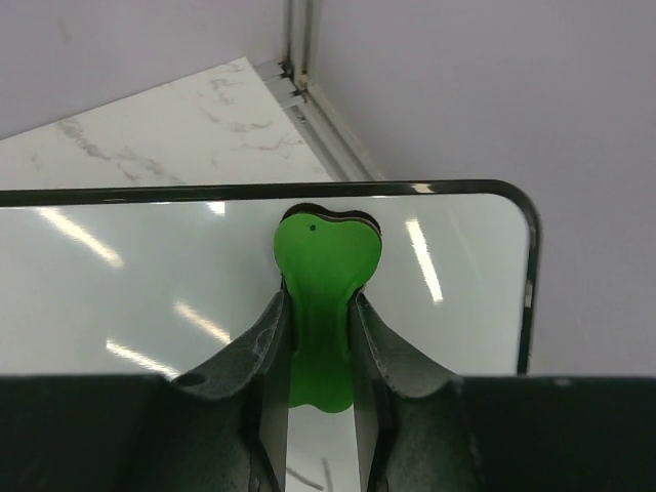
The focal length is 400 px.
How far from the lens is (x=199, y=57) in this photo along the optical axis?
41.9 centimetres

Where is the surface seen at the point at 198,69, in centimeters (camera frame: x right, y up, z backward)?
(-13.8, 19.2, -43.0)

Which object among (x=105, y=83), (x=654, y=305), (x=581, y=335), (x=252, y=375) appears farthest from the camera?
(x=105, y=83)

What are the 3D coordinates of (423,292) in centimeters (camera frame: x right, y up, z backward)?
(3.9, -1.8, -16.2)

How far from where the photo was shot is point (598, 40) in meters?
0.207

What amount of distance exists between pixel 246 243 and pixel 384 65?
27.8 centimetres

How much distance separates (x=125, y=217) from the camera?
156mm

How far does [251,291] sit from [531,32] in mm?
223

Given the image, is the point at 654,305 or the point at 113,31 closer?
the point at 654,305

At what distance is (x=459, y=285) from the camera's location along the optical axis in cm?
16.2

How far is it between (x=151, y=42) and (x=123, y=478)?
0.435 m

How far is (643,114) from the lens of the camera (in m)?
0.205

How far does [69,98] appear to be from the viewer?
380mm

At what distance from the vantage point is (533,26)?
9.14 inches

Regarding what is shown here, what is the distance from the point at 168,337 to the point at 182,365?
1.4 cm

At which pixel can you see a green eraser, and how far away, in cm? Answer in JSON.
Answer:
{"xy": [326, 277], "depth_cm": 13.4}

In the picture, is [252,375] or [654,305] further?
[654,305]

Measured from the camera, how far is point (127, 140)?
0.388 meters
